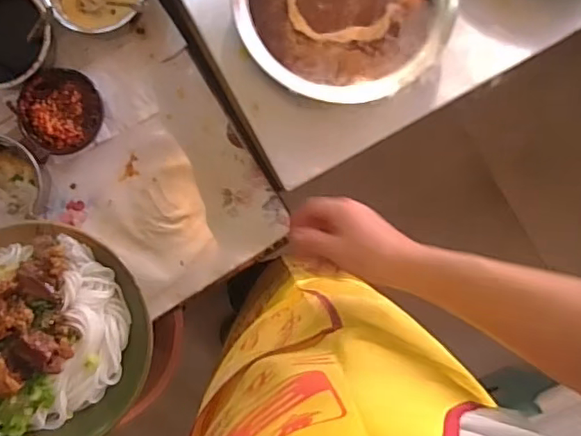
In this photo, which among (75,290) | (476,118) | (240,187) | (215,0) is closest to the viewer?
(75,290)

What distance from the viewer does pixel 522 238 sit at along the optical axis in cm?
156.2

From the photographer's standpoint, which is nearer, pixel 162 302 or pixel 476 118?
pixel 162 302

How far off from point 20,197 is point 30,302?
328mm

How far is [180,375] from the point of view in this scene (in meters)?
1.37

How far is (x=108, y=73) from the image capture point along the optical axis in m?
0.73

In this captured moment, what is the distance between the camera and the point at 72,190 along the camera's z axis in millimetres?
734

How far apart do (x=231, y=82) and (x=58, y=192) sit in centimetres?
28.3

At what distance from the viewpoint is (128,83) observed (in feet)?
2.41

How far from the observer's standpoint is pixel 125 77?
28.86 inches

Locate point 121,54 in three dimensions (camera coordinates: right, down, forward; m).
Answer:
(-0.236, -0.226, 0.733)

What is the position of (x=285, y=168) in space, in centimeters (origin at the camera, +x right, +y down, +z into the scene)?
(-1.0, -6.2, 69.2)

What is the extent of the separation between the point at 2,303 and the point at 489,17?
26.17 inches

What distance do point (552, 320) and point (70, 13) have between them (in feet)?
2.18

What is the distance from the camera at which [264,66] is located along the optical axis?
25.57 inches

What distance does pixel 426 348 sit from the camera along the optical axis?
57.4cm

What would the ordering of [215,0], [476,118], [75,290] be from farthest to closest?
[476,118] → [215,0] → [75,290]

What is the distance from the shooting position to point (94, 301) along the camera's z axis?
0.47m

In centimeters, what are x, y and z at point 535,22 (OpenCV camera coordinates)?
(30.2, -24.8, 74.2)

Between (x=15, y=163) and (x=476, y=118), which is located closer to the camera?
(x=15, y=163)

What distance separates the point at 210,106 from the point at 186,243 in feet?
0.62

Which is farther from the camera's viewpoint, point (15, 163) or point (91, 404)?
point (15, 163)

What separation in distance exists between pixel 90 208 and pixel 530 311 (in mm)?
541
